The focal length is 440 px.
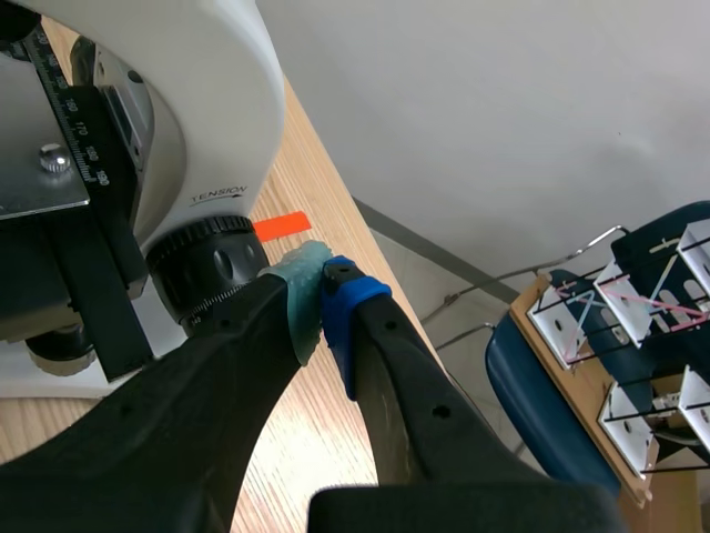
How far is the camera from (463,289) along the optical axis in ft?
5.219

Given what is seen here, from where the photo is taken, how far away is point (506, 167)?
45.05 inches

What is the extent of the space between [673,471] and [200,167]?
1801 mm

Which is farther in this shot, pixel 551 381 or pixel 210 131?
pixel 551 381

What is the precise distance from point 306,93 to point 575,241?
89.9 cm

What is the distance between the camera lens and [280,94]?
15.6 centimetres

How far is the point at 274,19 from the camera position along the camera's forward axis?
86.8 cm

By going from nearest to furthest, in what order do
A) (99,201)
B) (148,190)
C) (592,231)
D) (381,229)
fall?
(99,201), (148,190), (592,231), (381,229)

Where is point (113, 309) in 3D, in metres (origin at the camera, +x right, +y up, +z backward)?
(-0.078, -0.014, -0.135)

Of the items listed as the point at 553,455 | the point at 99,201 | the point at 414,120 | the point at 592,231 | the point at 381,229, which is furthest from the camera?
the point at 381,229

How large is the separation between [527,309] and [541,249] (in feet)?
1.481

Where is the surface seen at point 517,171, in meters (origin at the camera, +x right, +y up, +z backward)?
(0.414, 0.247, -1.153)

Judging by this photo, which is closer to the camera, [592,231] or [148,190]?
[148,190]

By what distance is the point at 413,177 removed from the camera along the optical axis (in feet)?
4.017

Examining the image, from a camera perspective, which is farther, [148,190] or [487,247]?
[487,247]

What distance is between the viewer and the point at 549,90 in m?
0.945

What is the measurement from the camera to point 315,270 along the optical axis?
4.75 inches

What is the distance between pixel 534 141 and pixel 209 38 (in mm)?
1083

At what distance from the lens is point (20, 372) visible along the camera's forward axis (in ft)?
0.733

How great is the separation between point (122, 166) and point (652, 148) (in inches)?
46.71

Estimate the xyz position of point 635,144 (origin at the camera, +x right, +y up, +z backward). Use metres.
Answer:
(0.651, 0.284, -1.023)

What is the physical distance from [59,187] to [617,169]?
1225 millimetres

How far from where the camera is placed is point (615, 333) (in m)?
1.096
